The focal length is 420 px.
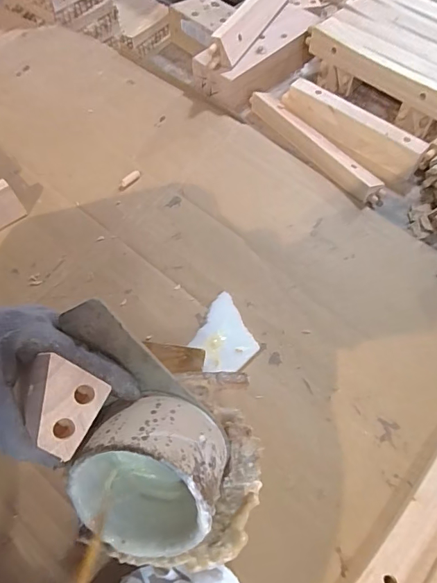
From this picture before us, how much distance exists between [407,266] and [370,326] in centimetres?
10.3

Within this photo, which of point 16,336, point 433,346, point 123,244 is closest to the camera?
point 16,336

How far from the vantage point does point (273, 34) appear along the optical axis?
704 mm

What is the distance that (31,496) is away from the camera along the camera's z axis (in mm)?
385

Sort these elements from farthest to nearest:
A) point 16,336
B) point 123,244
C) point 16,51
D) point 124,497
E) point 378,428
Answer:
point 16,51 → point 123,244 → point 378,428 → point 124,497 → point 16,336

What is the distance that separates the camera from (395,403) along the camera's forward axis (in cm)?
44.9

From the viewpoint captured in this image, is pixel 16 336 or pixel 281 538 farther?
pixel 281 538

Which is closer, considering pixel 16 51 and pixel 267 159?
pixel 267 159

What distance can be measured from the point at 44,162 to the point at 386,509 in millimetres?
629

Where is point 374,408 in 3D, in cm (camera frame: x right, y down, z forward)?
(16.9, 12.7, 44.6)

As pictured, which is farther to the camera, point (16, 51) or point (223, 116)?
point (16, 51)

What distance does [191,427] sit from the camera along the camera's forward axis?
0.237 metres

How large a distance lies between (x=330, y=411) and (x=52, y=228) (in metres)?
0.419

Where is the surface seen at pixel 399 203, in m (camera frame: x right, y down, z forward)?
(0.253, -0.122, 0.593)

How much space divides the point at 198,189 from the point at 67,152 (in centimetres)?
21.6

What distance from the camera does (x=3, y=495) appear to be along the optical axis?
0.385m

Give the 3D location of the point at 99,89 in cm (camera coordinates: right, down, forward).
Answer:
(-19.5, -33.1, 70.5)

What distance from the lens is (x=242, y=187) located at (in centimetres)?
59.4

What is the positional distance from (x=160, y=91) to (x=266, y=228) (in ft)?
1.032

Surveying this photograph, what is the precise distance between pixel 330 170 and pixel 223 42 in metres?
0.241

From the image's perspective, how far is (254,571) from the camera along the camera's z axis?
359 millimetres

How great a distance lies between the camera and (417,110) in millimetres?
633

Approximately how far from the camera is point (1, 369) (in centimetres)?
23.0
